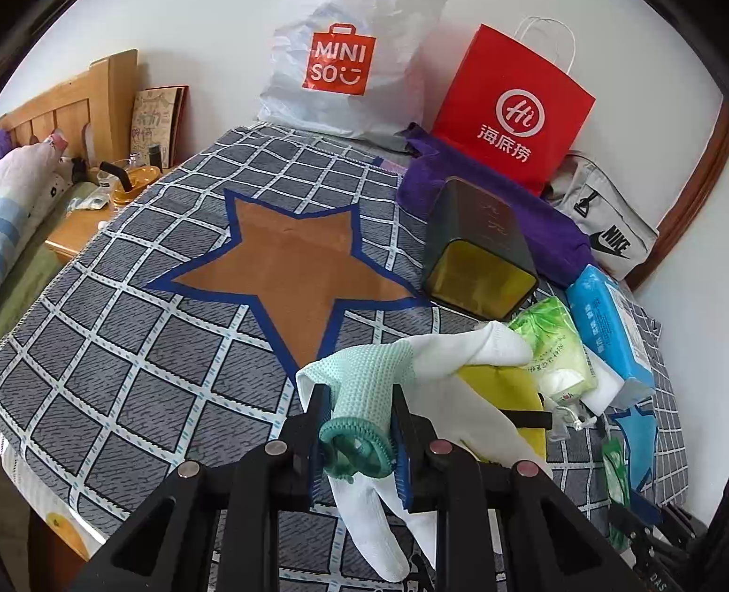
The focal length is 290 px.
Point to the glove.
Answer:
(436, 369)

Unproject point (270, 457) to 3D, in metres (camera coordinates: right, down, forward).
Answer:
(-0.025, 0.043, 0.065)

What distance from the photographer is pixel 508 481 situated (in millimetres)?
60

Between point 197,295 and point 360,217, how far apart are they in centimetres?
16.1

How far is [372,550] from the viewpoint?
9.3 cm

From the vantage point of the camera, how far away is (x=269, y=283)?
0.184 m

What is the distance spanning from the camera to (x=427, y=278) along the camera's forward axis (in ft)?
0.697

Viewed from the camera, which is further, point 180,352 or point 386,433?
point 180,352

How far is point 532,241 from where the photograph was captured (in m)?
0.288

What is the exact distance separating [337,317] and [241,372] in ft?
0.228

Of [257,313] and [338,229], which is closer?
[257,313]

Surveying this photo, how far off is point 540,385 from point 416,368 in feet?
0.363

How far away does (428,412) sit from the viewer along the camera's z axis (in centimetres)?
11.0

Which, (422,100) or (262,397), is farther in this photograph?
(422,100)

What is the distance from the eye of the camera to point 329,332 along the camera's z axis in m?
0.173

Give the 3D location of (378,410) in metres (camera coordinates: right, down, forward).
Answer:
(0.005, 0.035, 0.084)

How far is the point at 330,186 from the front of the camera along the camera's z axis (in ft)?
0.944

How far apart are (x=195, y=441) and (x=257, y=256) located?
13.1 cm
